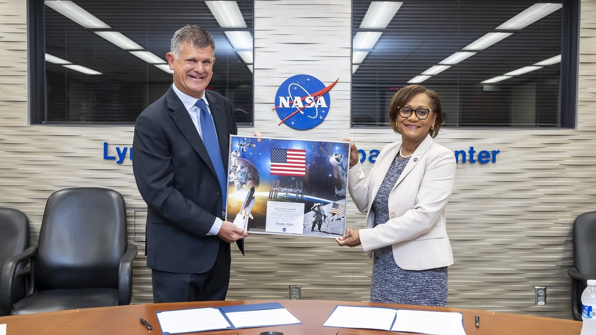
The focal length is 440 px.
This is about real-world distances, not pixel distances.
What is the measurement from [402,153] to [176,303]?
142 cm

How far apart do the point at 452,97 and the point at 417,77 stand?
0.35 m

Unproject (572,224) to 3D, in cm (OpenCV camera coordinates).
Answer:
(231, 48, 367)

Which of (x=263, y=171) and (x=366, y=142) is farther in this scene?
(x=366, y=142)

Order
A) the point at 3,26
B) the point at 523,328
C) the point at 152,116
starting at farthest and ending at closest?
1. the point at 3,26
2. the point at 152,116
3. the point at 523,328

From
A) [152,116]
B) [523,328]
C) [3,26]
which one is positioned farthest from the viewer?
[3,26]

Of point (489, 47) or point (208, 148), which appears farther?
point (489, 47)

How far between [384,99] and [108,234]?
8.13ft

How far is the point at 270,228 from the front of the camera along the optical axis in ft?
7.97

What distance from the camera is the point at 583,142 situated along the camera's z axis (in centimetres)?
362

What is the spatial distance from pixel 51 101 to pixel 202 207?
2318 mm

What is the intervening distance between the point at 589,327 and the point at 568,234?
7.66 ft

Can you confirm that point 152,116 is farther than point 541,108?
No

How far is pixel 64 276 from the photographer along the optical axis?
3272 millimetres

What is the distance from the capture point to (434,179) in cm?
228

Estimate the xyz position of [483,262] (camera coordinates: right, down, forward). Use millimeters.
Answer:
(1561, 801, 3691)

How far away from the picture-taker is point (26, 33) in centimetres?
360

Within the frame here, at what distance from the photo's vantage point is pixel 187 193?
2306 mm

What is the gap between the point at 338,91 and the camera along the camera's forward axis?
3.60m

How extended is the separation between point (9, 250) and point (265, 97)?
2.29 meters

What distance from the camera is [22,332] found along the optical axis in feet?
5.77

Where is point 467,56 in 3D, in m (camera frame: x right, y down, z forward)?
(1.45, -0.95, 3.75)

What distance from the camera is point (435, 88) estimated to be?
3.76 metres
